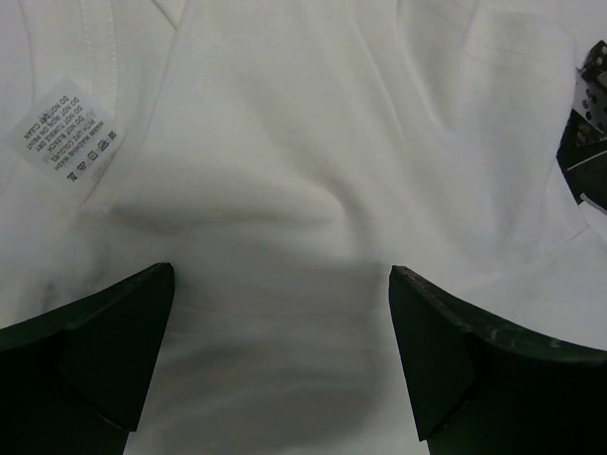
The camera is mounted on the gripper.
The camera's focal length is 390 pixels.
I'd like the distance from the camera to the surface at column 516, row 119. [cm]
17.0
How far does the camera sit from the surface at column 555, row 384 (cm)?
5.4
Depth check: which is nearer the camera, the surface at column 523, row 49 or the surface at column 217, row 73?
surface at column 217, row 73
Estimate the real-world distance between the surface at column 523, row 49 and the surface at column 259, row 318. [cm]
15.9
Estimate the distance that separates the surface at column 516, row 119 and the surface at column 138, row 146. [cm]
15.6
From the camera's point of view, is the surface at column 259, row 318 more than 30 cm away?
nope
